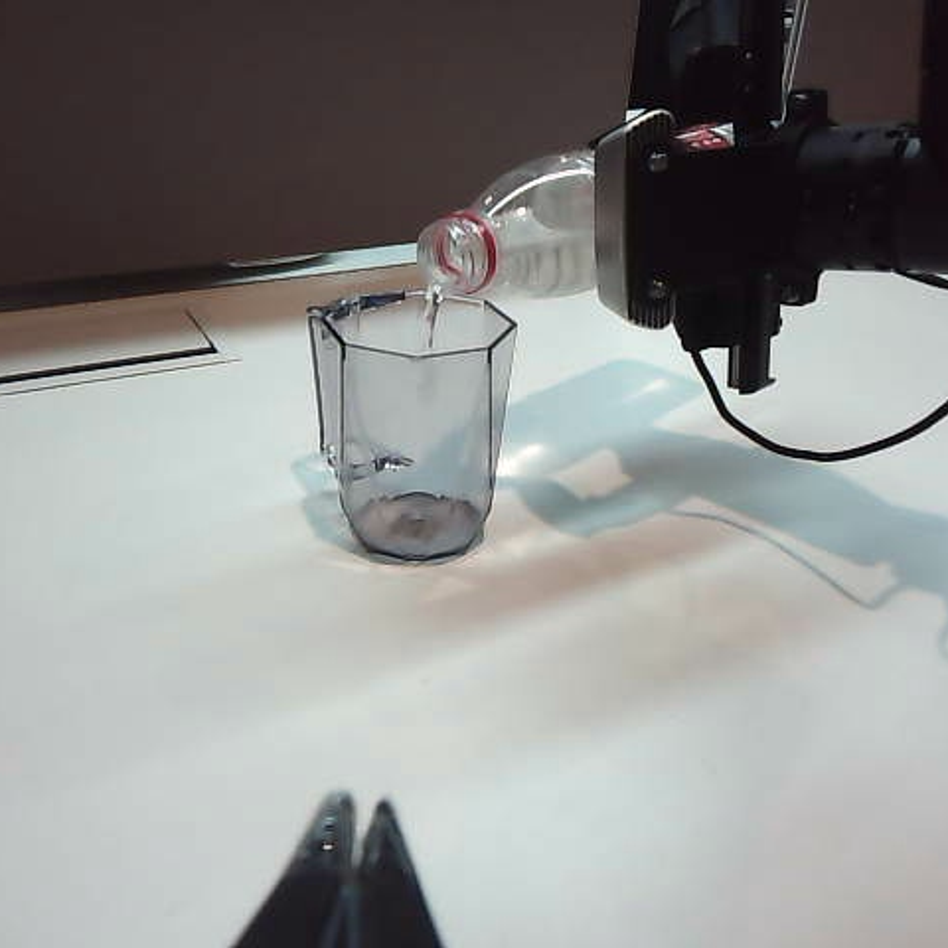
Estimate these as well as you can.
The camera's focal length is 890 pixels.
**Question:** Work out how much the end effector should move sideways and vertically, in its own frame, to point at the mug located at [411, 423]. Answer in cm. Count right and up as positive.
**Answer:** [-1, -8]

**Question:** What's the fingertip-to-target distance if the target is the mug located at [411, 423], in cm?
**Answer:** 28

